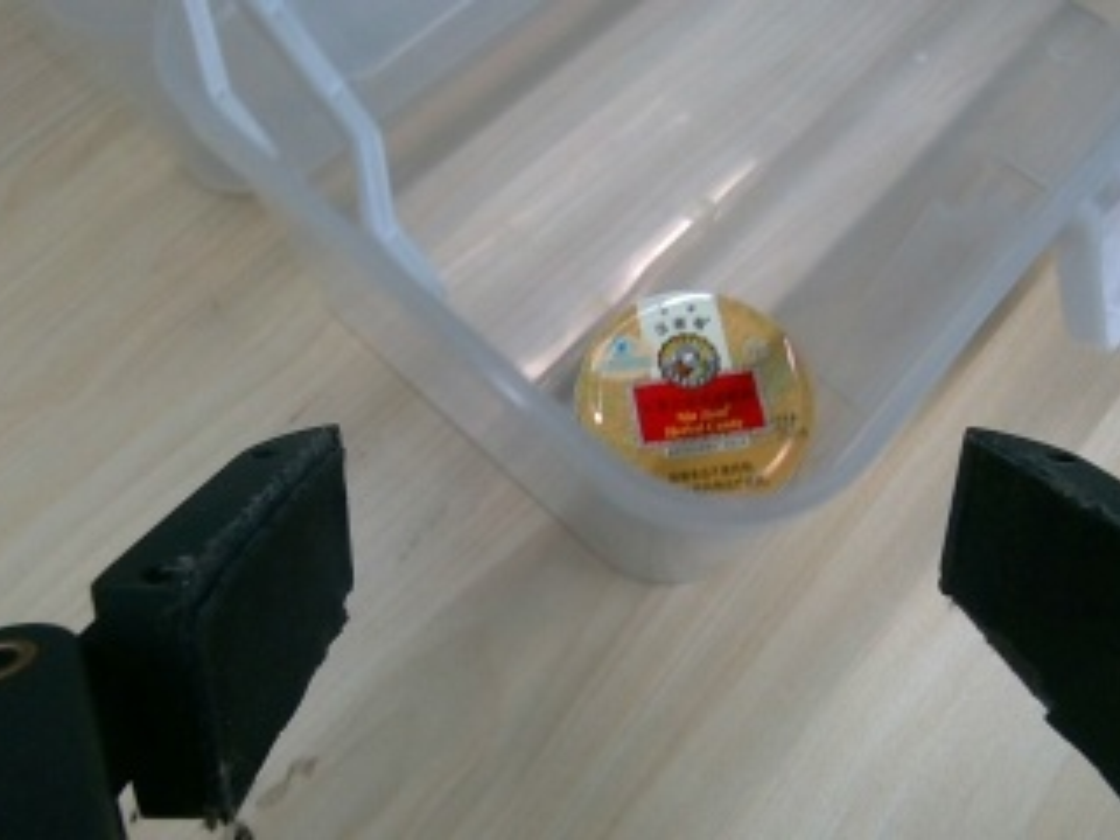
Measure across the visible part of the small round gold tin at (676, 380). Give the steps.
Physical size ≈ 6.8 cm
Opposite edges: (592, 346), (809, 433)
Apparent size = √((809 - 592)² + (433 - 346)²) = 234 px
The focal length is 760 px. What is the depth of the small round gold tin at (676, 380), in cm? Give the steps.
Depth = focal length × physical size / apparent size = 760 × 6.8 / 234 = 22.1 cm
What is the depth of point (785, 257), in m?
0.27
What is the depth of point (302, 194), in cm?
16.0
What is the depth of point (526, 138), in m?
0.29
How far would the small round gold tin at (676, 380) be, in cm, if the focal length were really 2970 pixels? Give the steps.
Depth = focal length × physical size / apparent size = 2970 × 6.8 / 234 = 86.3 cm
